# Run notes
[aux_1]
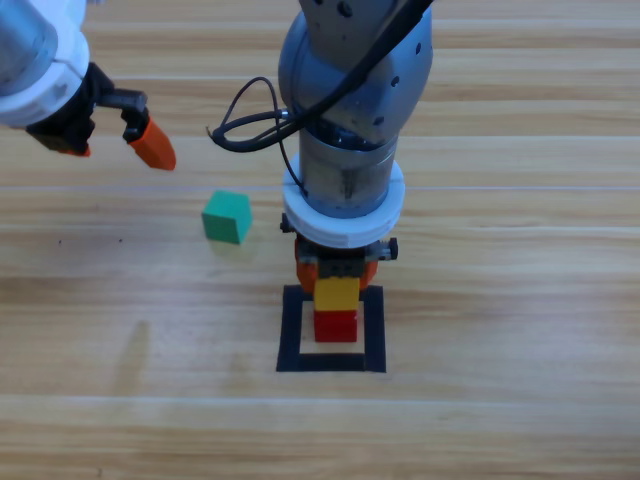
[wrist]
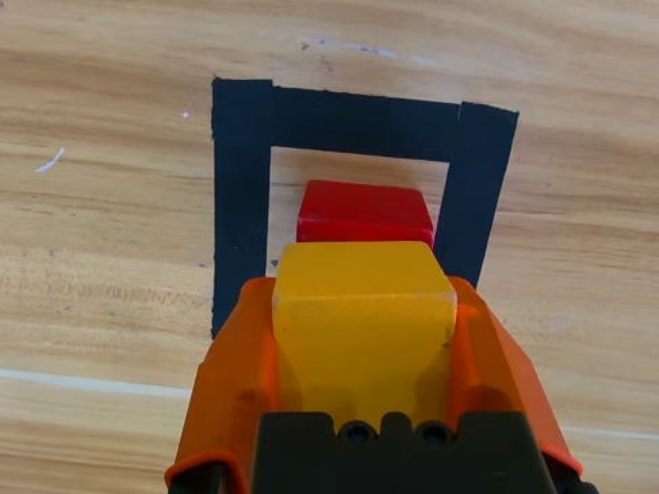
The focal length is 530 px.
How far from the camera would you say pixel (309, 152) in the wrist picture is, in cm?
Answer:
~18.6 cm
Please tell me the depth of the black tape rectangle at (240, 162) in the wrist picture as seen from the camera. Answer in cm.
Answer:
~18.8 cm
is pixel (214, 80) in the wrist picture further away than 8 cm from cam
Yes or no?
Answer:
Yes
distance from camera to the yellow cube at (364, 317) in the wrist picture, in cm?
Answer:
~11.4 cm
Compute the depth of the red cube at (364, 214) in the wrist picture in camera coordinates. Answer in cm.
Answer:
~15.9 cm
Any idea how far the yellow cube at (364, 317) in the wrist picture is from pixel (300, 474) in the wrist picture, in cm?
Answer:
~4.6 cm
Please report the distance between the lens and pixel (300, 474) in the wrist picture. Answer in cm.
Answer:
~7.2 cm
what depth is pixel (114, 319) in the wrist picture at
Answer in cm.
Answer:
~21.6 cm
